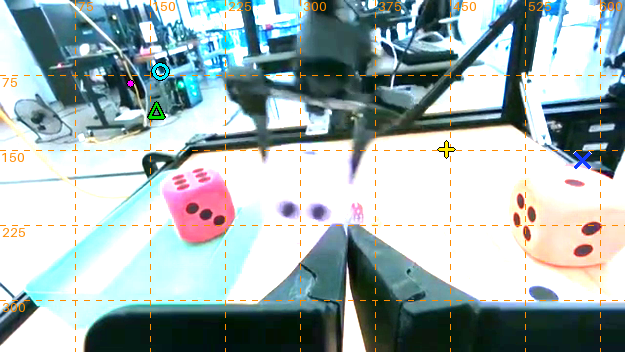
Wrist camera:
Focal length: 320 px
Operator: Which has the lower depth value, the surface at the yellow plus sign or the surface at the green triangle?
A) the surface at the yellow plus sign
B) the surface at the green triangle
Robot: A
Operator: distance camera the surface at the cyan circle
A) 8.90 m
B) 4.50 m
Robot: B
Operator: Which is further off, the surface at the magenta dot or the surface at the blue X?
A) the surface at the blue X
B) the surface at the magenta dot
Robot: B
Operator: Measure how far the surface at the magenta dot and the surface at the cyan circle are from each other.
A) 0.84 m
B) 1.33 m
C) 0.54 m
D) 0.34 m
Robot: C
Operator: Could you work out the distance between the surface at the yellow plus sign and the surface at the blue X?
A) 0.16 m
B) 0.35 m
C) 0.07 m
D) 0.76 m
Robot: B
